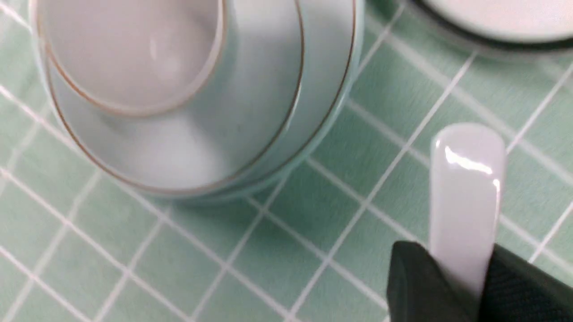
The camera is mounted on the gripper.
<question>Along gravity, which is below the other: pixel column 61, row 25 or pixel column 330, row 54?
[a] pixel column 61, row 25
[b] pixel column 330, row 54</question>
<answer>b</answer>
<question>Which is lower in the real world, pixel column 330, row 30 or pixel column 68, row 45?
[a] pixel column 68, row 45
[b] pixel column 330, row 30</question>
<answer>b</answer>
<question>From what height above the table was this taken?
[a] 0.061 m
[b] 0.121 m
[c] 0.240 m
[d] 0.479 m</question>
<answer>c</answer>
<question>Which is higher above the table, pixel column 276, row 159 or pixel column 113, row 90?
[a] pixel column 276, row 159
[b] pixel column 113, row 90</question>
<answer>b</answer>
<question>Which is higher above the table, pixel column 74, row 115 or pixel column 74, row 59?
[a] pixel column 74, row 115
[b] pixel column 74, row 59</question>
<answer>b</answer>
